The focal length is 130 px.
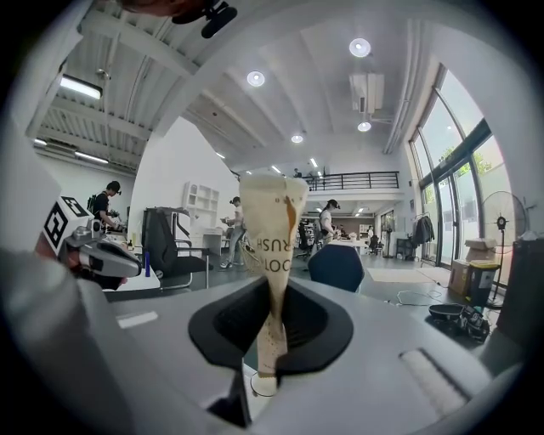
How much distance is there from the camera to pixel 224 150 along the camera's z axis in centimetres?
773.9

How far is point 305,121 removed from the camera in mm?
5260

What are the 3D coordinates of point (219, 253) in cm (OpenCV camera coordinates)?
(-164.7, 116.8, 348.1)

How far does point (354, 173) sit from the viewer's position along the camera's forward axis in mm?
5140

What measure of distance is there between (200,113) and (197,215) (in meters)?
5.292

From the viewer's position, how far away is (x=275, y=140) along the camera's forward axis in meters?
6.894

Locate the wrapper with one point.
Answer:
[272, 246]

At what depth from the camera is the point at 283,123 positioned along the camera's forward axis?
5.605 meters

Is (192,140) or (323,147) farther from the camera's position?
(323,147)

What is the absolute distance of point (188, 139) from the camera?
283.3 centimetres

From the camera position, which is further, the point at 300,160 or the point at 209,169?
the point at 300,160

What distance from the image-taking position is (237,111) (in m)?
4.891

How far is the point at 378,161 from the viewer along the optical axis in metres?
4.694

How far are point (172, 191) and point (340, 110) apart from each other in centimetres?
663.7

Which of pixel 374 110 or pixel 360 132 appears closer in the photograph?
pixel 374 110

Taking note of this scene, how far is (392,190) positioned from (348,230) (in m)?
3.353

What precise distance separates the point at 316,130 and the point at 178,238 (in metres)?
7.124

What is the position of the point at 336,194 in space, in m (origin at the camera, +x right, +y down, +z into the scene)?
(2.697, -0.884, 5.378)
